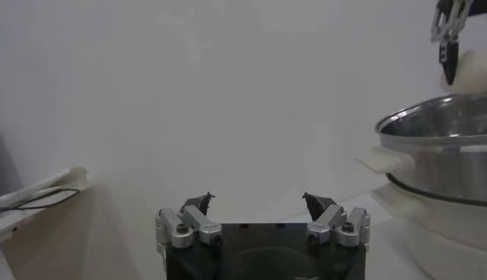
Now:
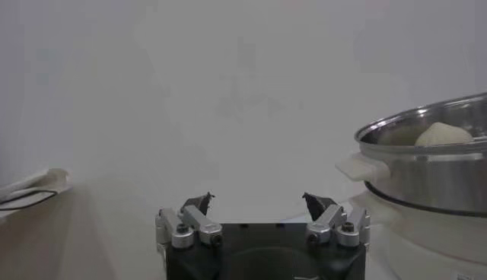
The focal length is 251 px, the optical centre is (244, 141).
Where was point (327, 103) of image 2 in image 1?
[343, 95]
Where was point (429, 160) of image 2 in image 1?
[456, 151]
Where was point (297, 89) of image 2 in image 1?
[312, 82]
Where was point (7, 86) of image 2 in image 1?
[30, 89]
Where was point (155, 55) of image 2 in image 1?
[169, 53]
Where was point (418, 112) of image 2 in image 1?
[440, 101]
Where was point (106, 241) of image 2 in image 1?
[126, 237]
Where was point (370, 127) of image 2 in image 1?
[391, 118]
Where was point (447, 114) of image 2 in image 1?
[473, 103]
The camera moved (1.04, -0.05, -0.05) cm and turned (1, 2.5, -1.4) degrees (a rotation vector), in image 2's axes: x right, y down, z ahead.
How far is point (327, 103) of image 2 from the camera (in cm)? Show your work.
In image 1: (343, 95)
Lens distortion: small
Corrected for the turn = (343, 95) rotated by (-1, -2.5, 1.4) degrees = (331, 102)
Shift in x = 331 - 327 = 4 px, too small to triangulate
Estimated depth ≈ 61.6 cm
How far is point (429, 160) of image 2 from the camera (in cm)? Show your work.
In image 1: (456, 151)
Lens distortion: small
Corrected for the turn = (456, 151) rotated by (-1, -2.5, 1.4) degrees = (438, 160)
Shift in x = 438 - 429 = 9 px, too small to triangulate
Estimated depth ≈ 25.7 cm
